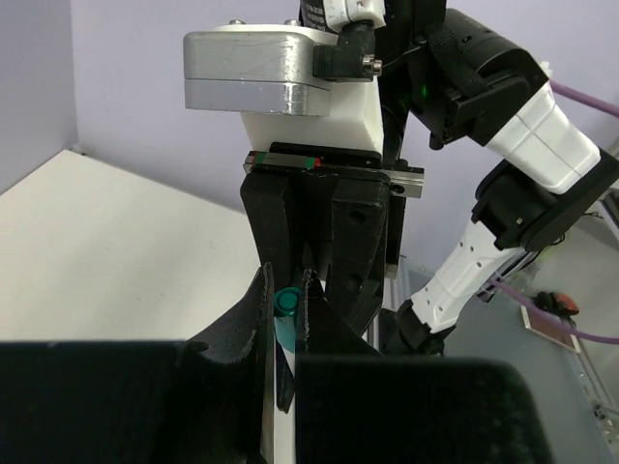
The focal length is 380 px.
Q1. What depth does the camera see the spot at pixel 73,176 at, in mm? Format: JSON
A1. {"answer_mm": 745}

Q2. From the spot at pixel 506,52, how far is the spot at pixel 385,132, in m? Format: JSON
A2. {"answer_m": 0.088}

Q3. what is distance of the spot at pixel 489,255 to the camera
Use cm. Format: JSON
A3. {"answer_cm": 47.6}

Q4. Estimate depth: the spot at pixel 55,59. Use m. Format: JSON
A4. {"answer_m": 0.670}

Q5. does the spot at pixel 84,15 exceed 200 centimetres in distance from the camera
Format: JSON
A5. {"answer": false}

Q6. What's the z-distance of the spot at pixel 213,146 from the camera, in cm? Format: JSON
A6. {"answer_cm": 79.5}

